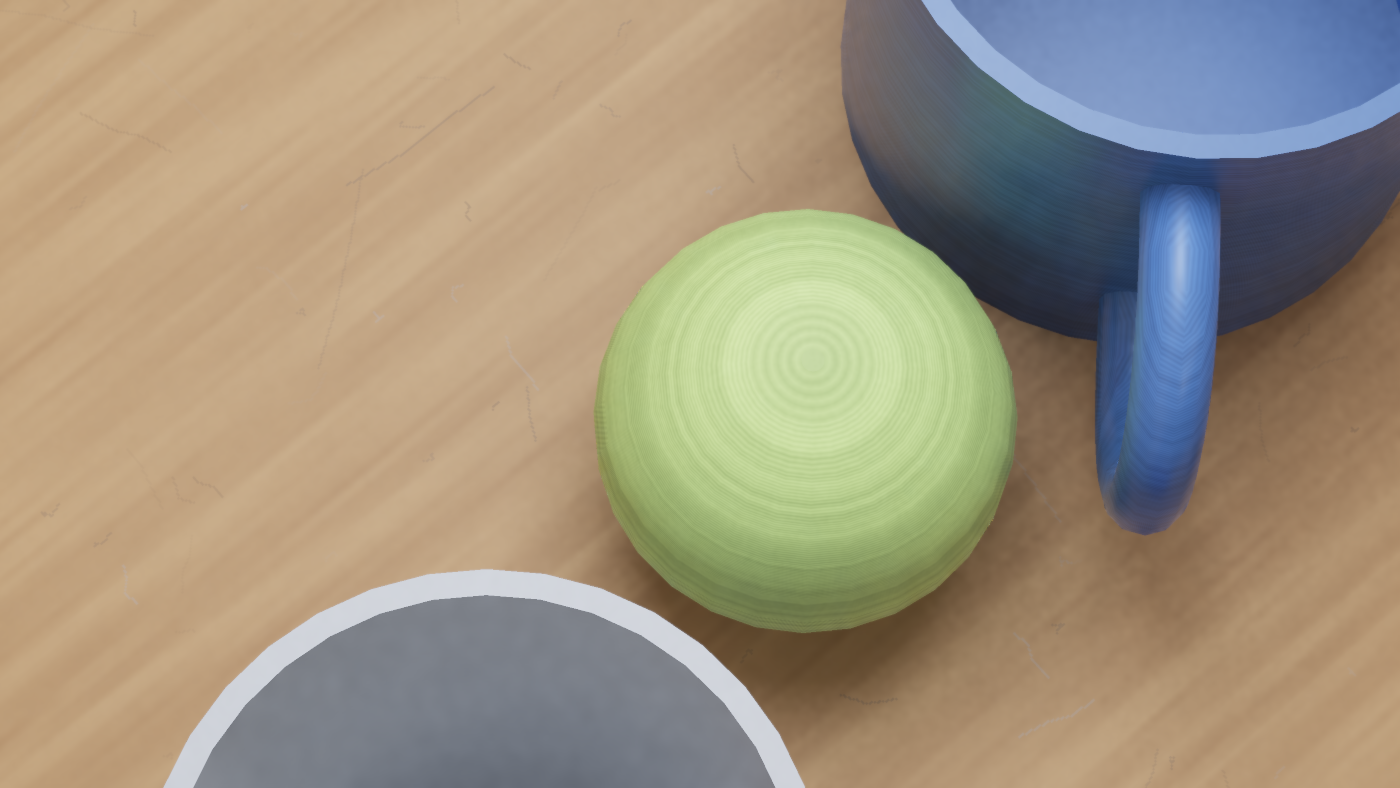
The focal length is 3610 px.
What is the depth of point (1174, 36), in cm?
50.7
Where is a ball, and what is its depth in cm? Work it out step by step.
Location: (805, 421)
Endpoints: (657, 273), (954, 570)
Apparent size = √((954 - 657)² + (570 - 273)²) = 420 px
Actual size ≈ 5.3 cm
Distance = focal length · actual size / apparent size = 3610 · 5.3 / 420 = 45.6 cm
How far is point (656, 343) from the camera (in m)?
0.450
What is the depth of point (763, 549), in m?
0.445
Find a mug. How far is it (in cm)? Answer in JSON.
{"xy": [1114, 185], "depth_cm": 44.0}
